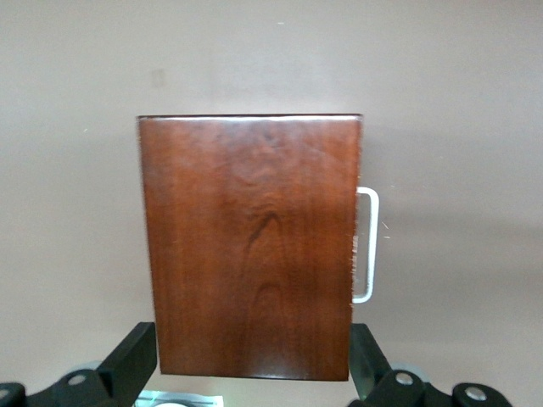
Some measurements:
depth check: the surface at x=30, y=96 beyond the surface at x=174, y=175? Return JSON. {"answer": true}
Which one is farther, camera-wise: the surface at x=511, y=57 or the surface at x=467, y=307? Return JSON. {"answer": "surface at x=467, y=307"}
Work out which of the surface at x=498, y=379 and the surface at x=206, y=153 is closer to the camera. Return JSON. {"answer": "surface at x=206, y=153"}
Is the handle at x=372, y=246 in excess of 130 centimeters from the lens? Return JSON. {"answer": false}
